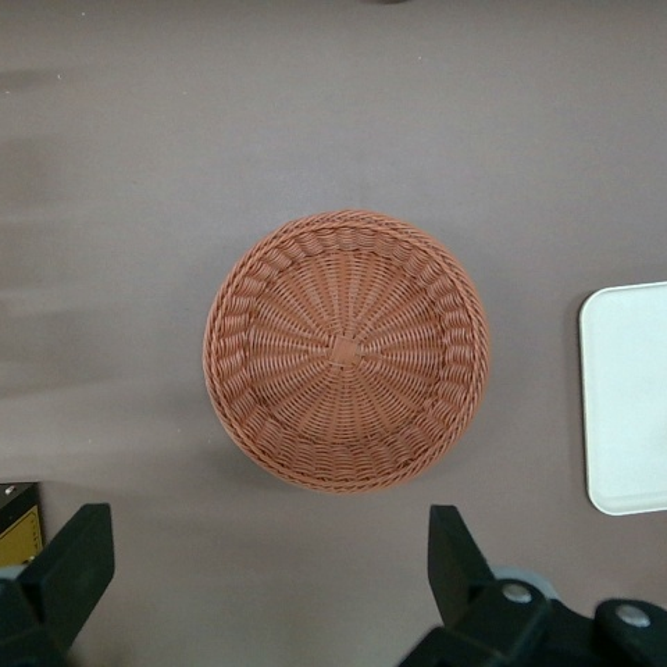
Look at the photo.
Q1. how much left or right till im lined up with the basket located at <346, 349>
(in m)
A1. It comes to 0.050 m to the right.

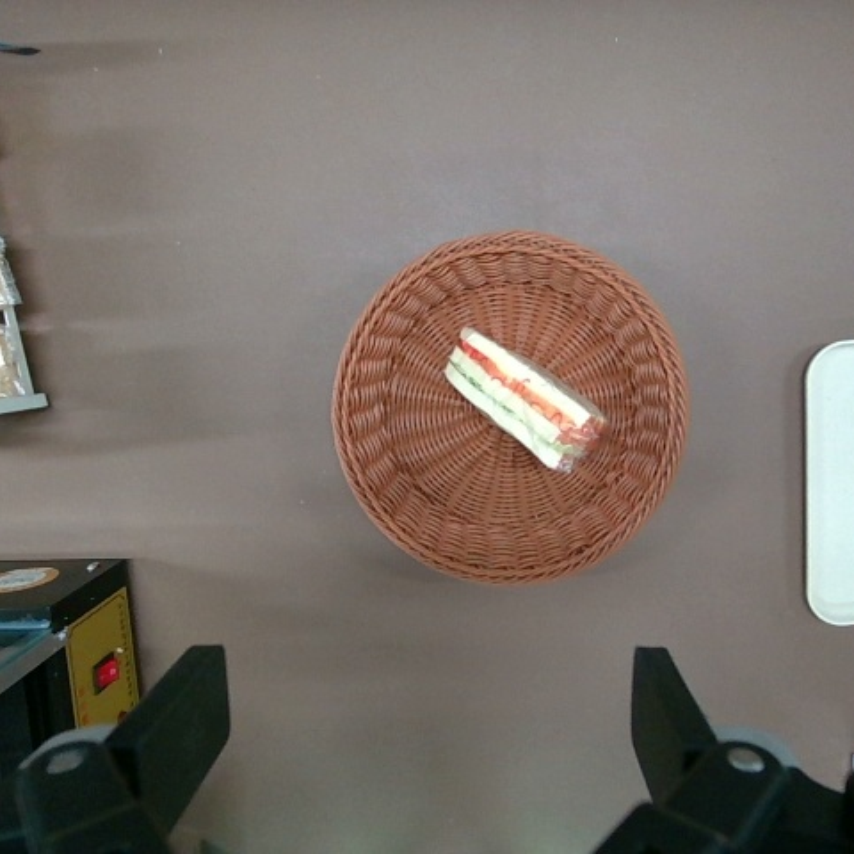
Q2. how much left or right till im lined up with the sandwich
(in m)
A2. It comes to 0.042 m to the right.

